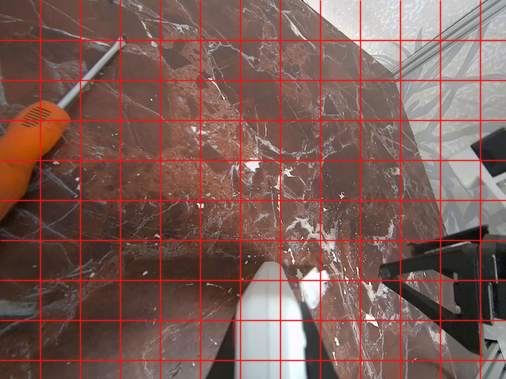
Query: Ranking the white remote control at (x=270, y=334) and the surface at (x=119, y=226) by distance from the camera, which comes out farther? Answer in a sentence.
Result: Of the white remote control at (x=270, y=334) and the surface at (x=119, y=226), the one farther from the camera is the surface at (x=119, y=226).
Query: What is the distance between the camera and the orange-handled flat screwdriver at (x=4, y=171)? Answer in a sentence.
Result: The camera sees the orange-handled flat screwdriver at (x=4, y=171) at a depth of 136 mm.
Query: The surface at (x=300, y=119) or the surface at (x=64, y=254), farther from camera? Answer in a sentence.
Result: Looking at the surface at (x=300, y=119) and the surface at (x=64, y=254), the one further back is the surface at (x=300, y=119).
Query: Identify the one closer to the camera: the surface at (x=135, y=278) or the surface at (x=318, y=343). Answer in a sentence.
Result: The surface at (x=135, y=278) and the surface at (x=318, y=343) differ in depth, and the closer of them is the surface at (x=318, y=343).
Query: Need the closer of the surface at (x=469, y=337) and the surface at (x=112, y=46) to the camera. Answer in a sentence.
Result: Between the surface at (x=112, y=46) and the surface at (x=469, y=337), the nearer to the camera turns out to be the surface at (x=469, y=337).
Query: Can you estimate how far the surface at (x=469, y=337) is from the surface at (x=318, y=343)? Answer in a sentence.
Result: A straight line from the surface at (x=318, y=343) to the surface at (x=469, y=337) would be 163 mm long.
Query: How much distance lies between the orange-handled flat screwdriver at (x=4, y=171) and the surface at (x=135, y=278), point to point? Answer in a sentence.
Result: Measured point to point, the orange-handled flat screwdriver at (x=4, y=171) and the surface at (x=135, y=278) are 92 mm apart.
